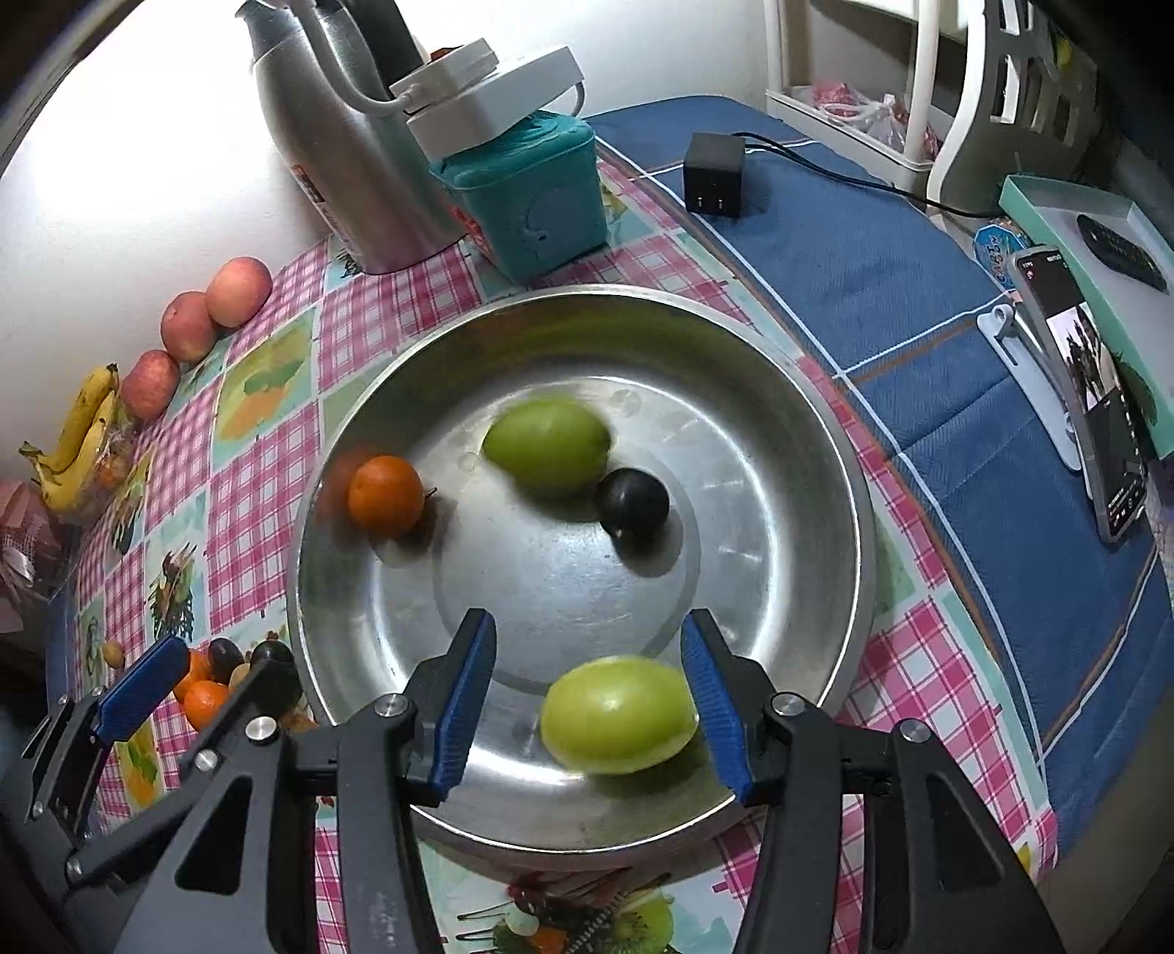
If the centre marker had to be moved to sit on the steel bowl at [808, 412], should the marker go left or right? right
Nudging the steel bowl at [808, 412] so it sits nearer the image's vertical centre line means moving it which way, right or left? left
